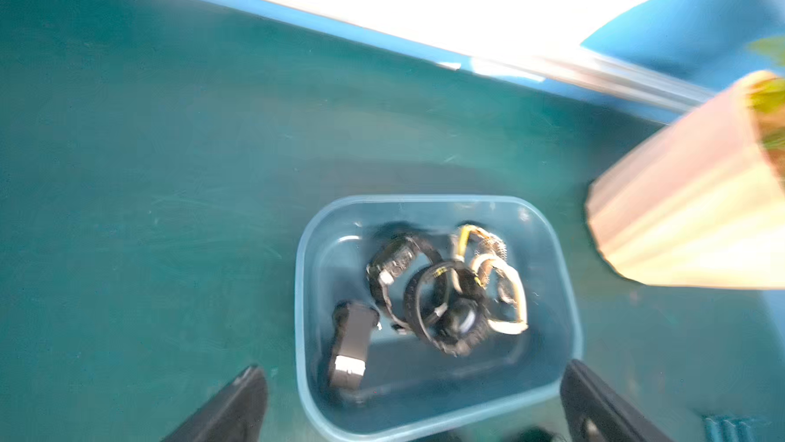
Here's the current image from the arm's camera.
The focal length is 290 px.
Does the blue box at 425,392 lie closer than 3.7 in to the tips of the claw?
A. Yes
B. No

B

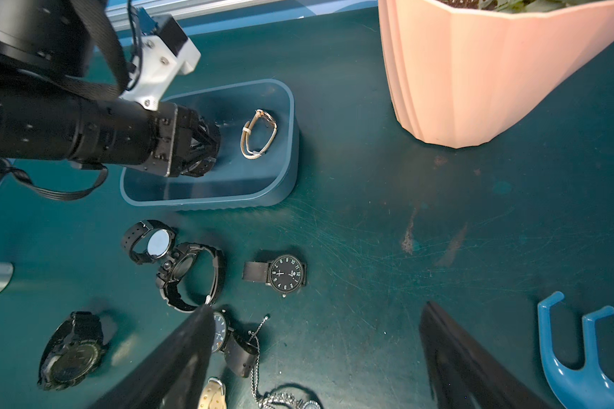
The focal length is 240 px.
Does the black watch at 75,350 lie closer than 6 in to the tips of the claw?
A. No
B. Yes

A

